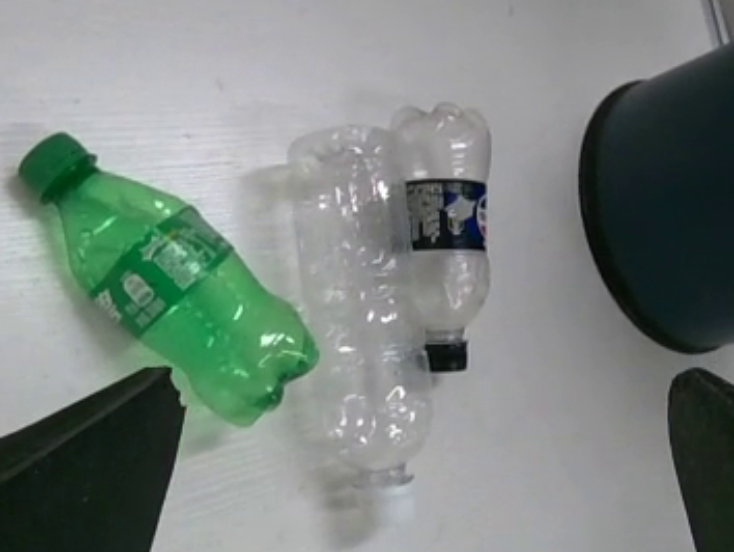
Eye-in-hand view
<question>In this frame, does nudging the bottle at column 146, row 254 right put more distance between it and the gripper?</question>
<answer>No.</answer>
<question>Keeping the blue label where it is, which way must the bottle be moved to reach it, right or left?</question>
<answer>Right.</answer>
